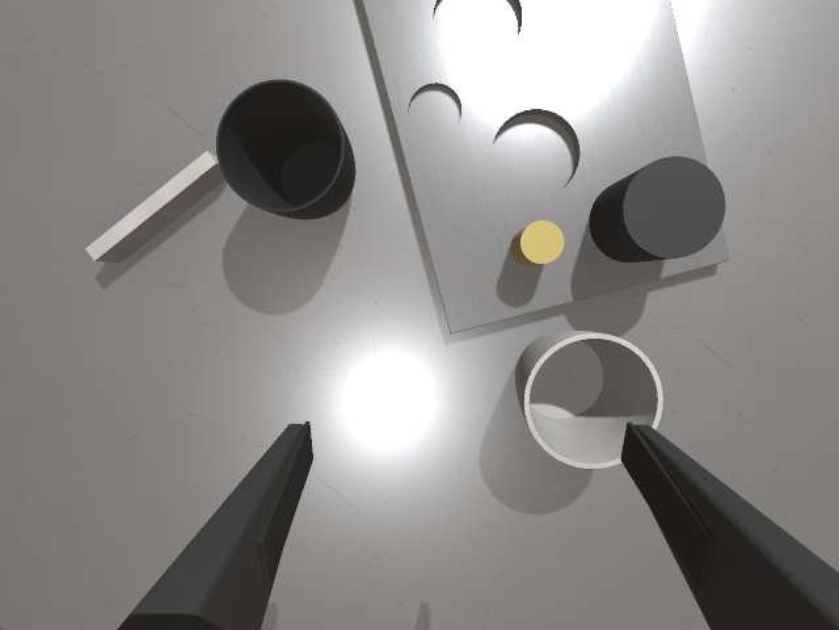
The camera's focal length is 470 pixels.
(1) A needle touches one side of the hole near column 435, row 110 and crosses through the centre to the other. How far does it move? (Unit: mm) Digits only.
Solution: 29
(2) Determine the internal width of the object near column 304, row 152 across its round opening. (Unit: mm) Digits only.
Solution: 53
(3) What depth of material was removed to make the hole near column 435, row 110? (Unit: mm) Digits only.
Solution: 4
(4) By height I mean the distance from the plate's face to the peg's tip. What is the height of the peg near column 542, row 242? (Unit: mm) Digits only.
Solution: 30
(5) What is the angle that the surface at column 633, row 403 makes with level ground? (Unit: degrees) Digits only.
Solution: 85
